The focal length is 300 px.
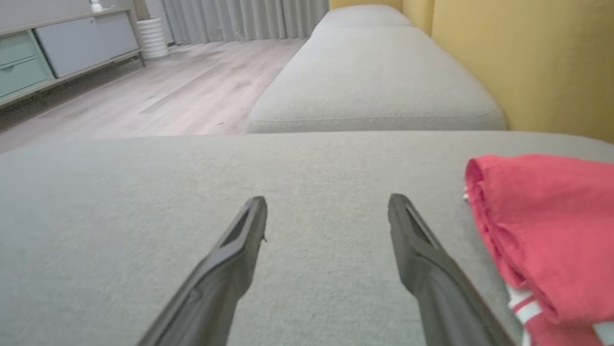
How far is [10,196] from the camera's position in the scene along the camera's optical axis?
38.3 cm

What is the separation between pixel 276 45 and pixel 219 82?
4.258 ft

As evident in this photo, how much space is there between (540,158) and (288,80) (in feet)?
2.022

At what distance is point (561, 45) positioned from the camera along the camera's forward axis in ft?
1.498

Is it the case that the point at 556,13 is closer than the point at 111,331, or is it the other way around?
the point at 111,331

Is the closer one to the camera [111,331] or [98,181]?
[111,331]

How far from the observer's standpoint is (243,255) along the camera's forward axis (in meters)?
0.081

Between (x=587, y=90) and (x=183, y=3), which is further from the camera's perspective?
(x=183, y=3)

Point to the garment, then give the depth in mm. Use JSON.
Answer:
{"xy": [581, 236], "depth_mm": 183}

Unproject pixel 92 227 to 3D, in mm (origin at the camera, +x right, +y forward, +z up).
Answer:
(-212, 304, -54)

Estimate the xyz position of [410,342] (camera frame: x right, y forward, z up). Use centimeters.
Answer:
(6.5, 18.2, -10.6)

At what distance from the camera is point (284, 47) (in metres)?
3.144

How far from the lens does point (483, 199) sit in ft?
0.727

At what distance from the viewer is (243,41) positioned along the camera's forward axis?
363.7 cm

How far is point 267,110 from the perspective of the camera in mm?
657

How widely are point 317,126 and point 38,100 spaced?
263.3 cm

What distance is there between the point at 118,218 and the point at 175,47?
13.152 feet

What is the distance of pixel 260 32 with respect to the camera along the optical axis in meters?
3.636
